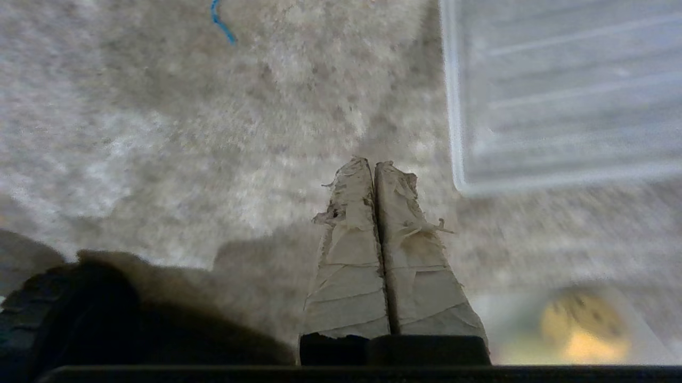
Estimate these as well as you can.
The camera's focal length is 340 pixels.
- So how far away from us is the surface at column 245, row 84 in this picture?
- 23.5 cm or so.
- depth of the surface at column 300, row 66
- Looks like 22.3 cm.
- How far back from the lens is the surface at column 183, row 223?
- The depth is 33.1 cm.
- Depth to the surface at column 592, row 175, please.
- Roughly 24.4 cm.
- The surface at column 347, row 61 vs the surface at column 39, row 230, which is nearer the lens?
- The closer one is the surface at column 347, row 61.
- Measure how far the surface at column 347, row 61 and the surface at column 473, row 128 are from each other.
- I'd say 9.7 cm.
